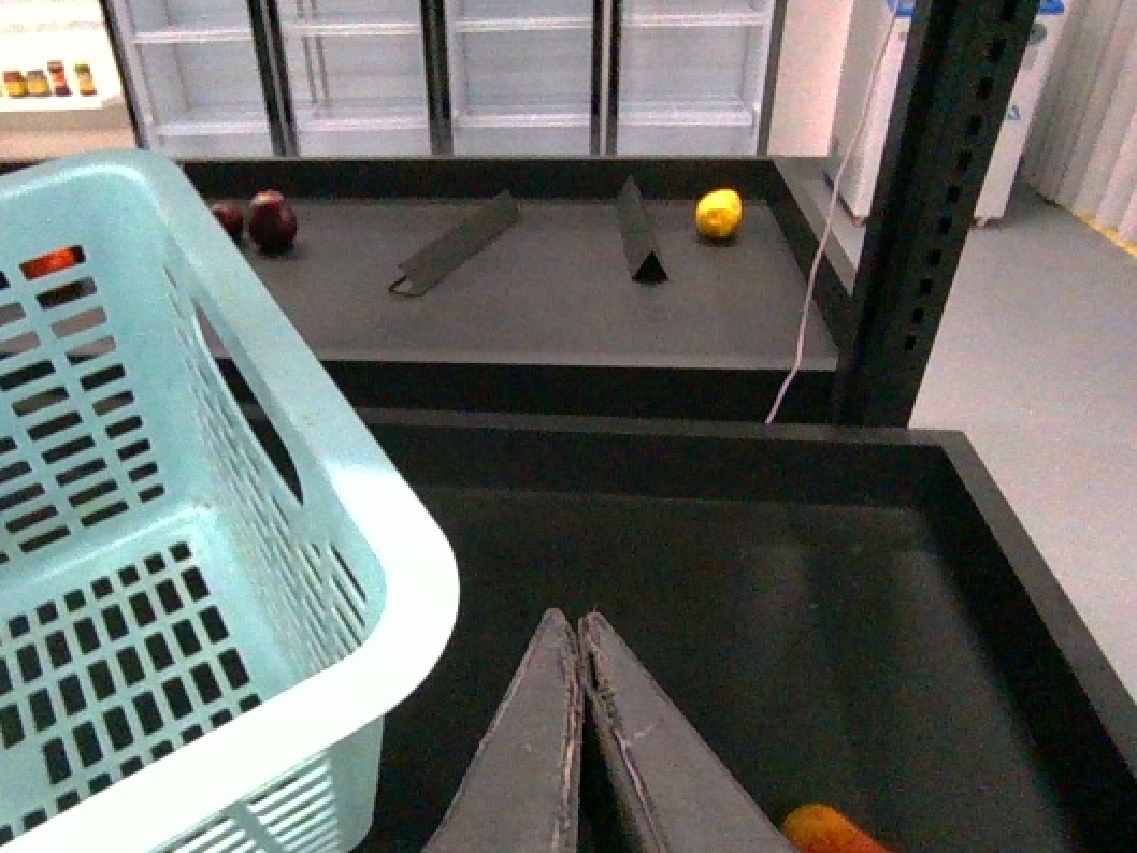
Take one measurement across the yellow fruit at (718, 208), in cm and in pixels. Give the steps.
True size ≈ 8.3 cm
Edge pixels: (718, 190), (718, 243)
Apparent size = 243 − 190 = 53 px
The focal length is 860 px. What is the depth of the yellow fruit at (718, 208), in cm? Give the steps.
Distance = focal length × true size / apparent size = 860 × 8.3 / 53 = 134.7 cm
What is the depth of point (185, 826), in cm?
17.1
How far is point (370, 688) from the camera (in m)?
0.19
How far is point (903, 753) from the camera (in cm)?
56.1
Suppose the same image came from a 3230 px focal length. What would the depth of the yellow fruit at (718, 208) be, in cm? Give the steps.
Distance = focal length × true size / apparent size = 3230 × 8.3 / 53 = 505.8 cm
